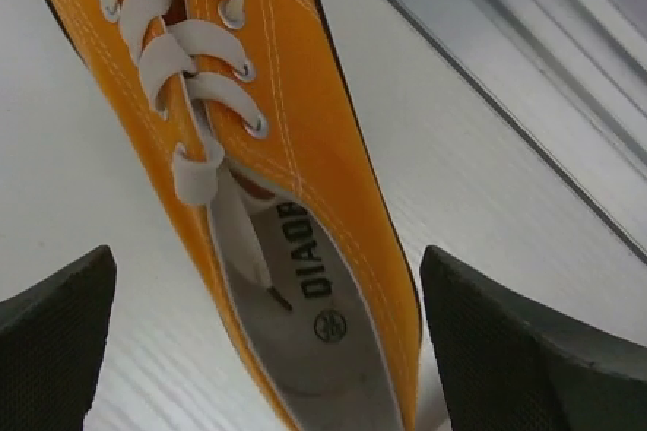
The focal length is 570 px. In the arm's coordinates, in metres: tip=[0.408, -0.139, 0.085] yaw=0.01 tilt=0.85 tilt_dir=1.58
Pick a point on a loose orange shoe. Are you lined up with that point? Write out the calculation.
Loose orange shoe: pixel (232, 121)
Where the gripper would land if it went straight down: (264, 256)
Gap right in the image ~ -0.008 m
Gap up in the image ~ 0.036 m
Image right, in the arm's axes = (cos(yaw), sin(yaw)) = (cos(0.01), sin(0.01)) = (1.000, 0.010)
Image up, in the arm's axes = (-sin(yaw), cos(yaw)) = (-0.010, 1.000)
Move = gap right * image right + gap up * image up = -0.008 * (1.000, 0.010) + 0.036 * (-0.010, 1.000) = (-0.008, 0.036) m
Goal = tip + move = (0.408, -0.139) + (-0.008, 0.036) = (0.400, -0.103) m
Length of the move = sqrt((-0.008)**2 + 0.036**2) = 0.037 m
Lined up (within 0.02 m)? 0.037 >= 0.02, so no
